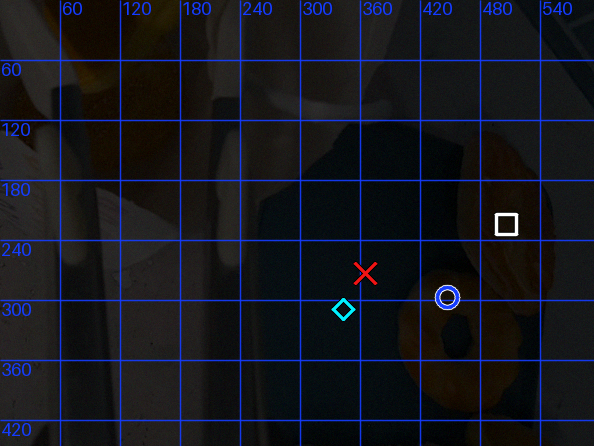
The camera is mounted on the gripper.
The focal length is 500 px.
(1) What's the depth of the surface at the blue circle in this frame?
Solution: 47.8 centimetres or so.
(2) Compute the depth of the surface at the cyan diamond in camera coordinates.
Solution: The surface at the cyan diamond sits about 46.6 centimetres away.
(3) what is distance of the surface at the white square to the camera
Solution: The depth is 47.6 centimetres.
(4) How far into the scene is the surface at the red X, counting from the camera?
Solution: Roughly 47.9 centimetres.
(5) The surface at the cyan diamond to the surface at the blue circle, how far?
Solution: Around 8.3 centimetres, point to point.
